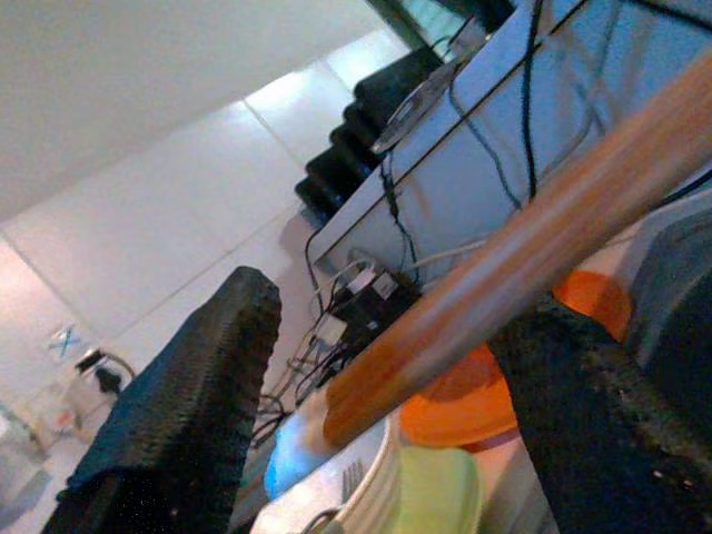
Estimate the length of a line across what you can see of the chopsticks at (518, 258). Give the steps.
Actual span ≈ 1.2 cm
Endpoints: (497, 232), (545, 291)
Span in the image = √((545 - 497)² + (291 - 232)²) = 76 px
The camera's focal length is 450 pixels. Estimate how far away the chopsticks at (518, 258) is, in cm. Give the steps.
Depth = focal length × actual span / span in the image = 450 × 1.2 / 76 = 7.1 cm
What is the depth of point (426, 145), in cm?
55.7
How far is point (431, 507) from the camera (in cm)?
29.6
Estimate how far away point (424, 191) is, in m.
0.619
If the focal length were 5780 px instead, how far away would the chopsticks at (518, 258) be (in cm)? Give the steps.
Depth = focal length × actual span / span in the image = 5780 × 1.2 / 76 = 91.3 cm
